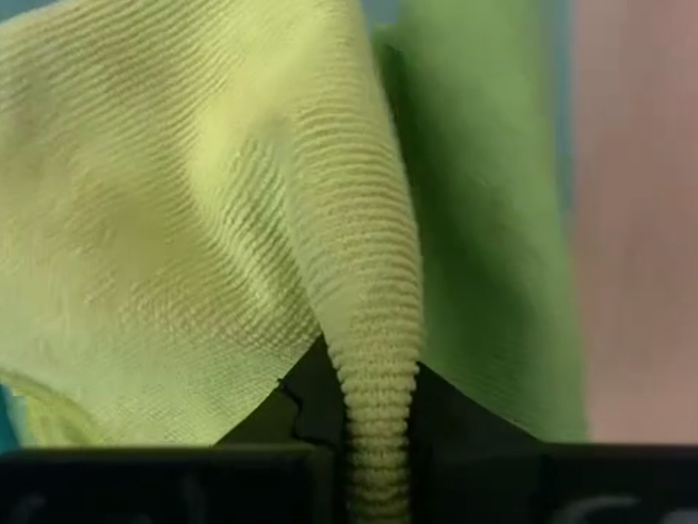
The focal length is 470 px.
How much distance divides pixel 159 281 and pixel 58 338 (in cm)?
3.2

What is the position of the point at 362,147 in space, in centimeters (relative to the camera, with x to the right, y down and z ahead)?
(0.2, -2.2, 9.3)

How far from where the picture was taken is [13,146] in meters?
0.106

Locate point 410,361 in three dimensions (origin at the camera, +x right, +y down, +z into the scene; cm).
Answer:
(1.0, 1.7, 8.0)

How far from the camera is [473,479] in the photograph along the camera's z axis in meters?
0.048

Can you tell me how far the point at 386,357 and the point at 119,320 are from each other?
0.248ft

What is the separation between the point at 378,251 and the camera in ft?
0.286

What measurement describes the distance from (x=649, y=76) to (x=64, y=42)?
0.601 ft

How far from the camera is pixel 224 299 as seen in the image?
11.6 cm

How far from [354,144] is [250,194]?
0.093ft

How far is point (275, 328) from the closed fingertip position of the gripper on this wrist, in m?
0.019

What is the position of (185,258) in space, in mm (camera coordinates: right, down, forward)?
(-42, -1, 117)

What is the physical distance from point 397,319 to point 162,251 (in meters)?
0.067

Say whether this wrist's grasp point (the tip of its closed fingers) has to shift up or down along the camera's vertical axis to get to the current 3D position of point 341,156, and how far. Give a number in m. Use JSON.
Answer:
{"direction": "up", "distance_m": 0.041}

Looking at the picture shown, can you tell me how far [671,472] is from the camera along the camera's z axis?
0.037 metres

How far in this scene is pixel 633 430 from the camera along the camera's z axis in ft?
0.645

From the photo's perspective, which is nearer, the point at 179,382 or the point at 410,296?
the point at 410,296

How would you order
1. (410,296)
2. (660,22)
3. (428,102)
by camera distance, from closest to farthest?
(410,296)
(428,102)
(660,22)

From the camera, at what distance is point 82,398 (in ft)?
0.408

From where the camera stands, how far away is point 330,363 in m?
0.082

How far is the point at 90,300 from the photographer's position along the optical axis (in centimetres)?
11.6

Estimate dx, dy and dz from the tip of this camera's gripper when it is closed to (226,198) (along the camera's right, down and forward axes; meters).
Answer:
(-0.030, -0.035, 0.001)

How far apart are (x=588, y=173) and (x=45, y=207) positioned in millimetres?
175

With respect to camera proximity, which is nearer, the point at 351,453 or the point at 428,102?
the point at 351,453

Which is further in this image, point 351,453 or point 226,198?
point 226,198

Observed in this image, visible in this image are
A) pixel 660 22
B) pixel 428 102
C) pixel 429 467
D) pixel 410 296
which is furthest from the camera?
pixel 660 22

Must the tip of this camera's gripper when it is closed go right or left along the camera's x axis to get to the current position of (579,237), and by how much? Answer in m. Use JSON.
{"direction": "right", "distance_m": 0.084}
